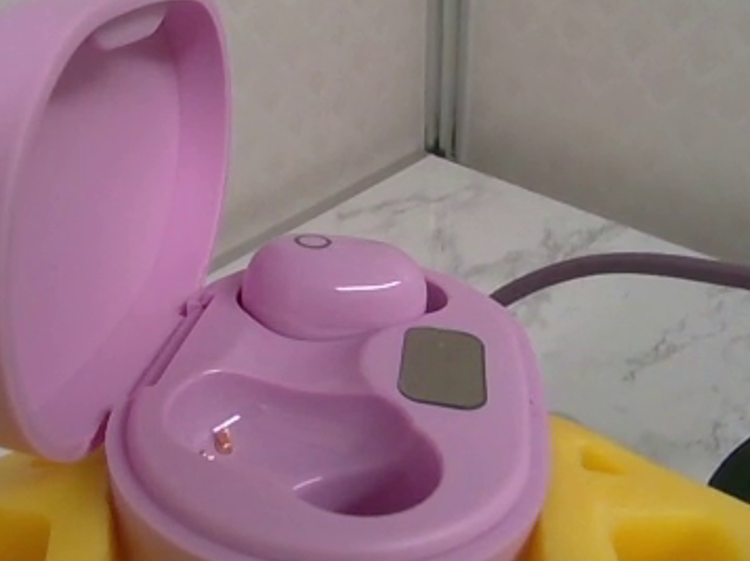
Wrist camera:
For the pink charging case located at (318, 419) to get to the lid located at (70, 156), it must be dragged across the image to the left.
Measured along the camera's axes, the move that sends the pink charging case located at (318, 419) to where the seated pink earbud located at (314, 286) is comes to 0.1 cm left, 1.1 cm up and 1.2 cm forward.
the on-screen vertical direction for getting the pink charging case located at (318, 419) to the lid located at (70, 156) is up
